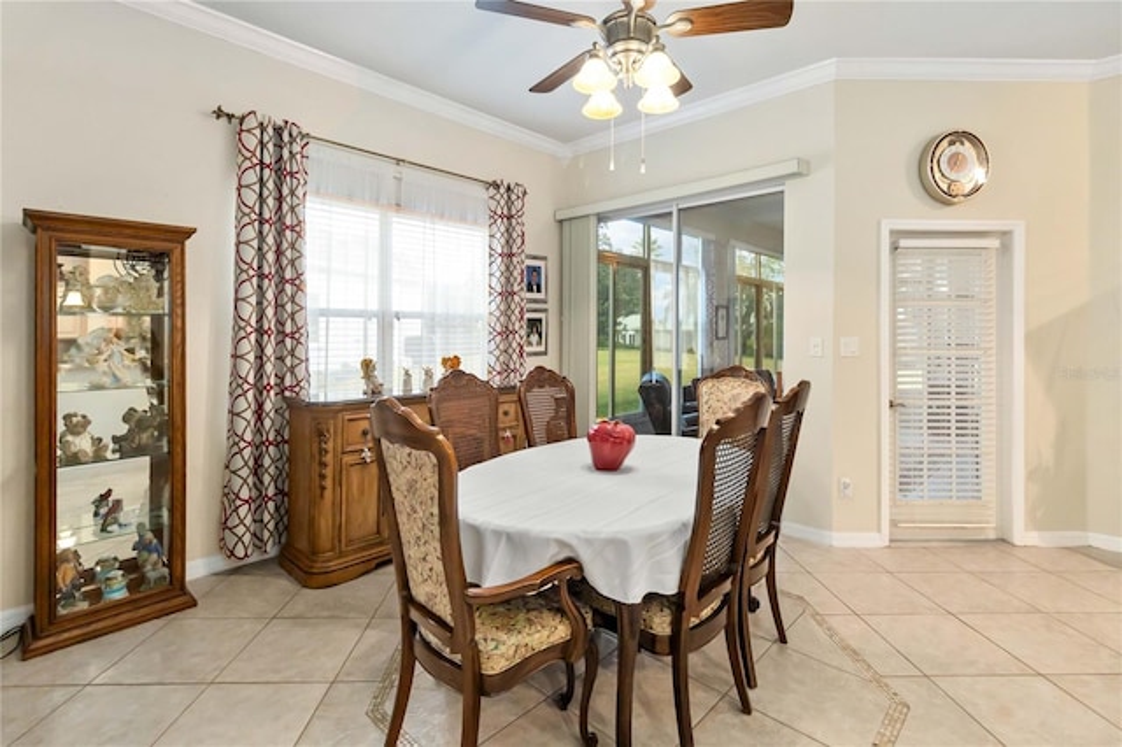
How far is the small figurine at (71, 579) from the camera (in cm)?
235.5
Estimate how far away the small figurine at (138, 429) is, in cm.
258.2
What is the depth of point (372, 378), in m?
3.320
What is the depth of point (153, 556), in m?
2.586
